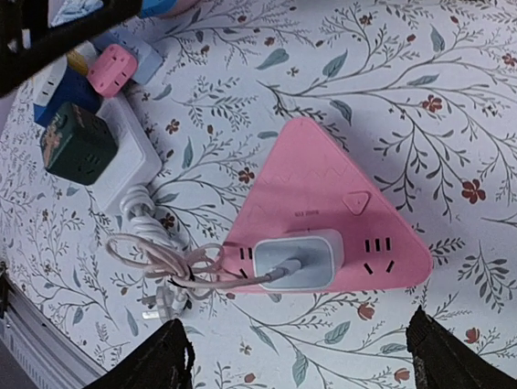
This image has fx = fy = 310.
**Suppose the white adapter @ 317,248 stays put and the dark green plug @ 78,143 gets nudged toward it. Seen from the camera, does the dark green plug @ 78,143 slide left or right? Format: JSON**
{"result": "right"}

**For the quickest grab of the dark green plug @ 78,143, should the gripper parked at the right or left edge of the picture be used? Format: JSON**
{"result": "left"}

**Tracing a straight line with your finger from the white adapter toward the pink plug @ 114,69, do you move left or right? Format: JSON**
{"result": "left"}

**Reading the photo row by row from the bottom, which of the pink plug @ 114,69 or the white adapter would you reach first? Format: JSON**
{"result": "the white adapter"}

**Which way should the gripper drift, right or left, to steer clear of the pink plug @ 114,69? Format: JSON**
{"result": "right"}

